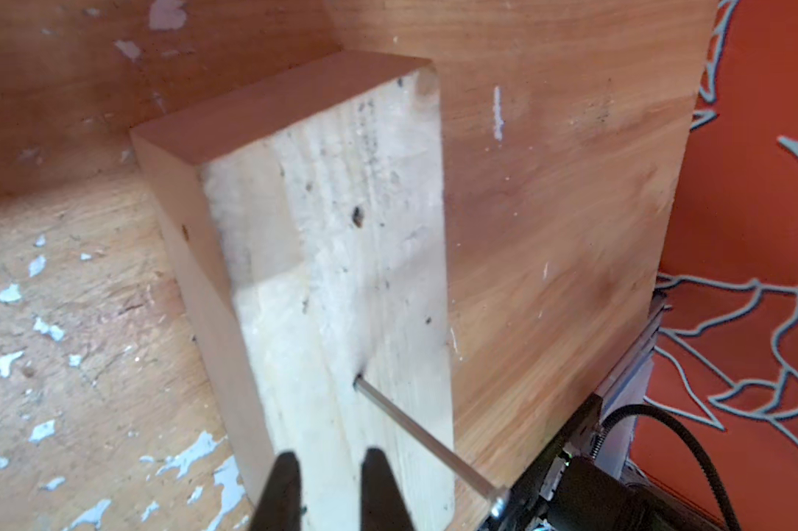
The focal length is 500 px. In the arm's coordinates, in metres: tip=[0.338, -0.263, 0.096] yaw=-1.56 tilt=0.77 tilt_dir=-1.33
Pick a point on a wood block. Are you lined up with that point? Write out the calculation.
Wood block: pixel (295, 175)
Where the gripper would land if lowered straight down: (159, 320)
Offset right in the picture ≈ 0.019 m
Offset up in the picture ≈ 0.046 m
Picture right, in the arm's axes = (cos(yaw), sin(yaw)) = (cos(-1.56), sin(-1.56)) = (0.011, -1.000)
Picture up, in the arm's axes = (-sin(yaw), cos(yaw)) = (1.000, 0.011)
Move = offset right × picture right + offset up × picture up = 0.019 × (0.011, -1.000) + 0.046 × (1.000, 0.011) = (0.046, -0.018) m
Target = tip + move = (0.338, -0.263) + (0.046, -0.018) = (0.384, -0.281) m
Length of the move = √(0.046² + (-0.018)²) = 0.049 m
Lined up (within 0.02 m)? 0.049 ≥ 0.02, so no
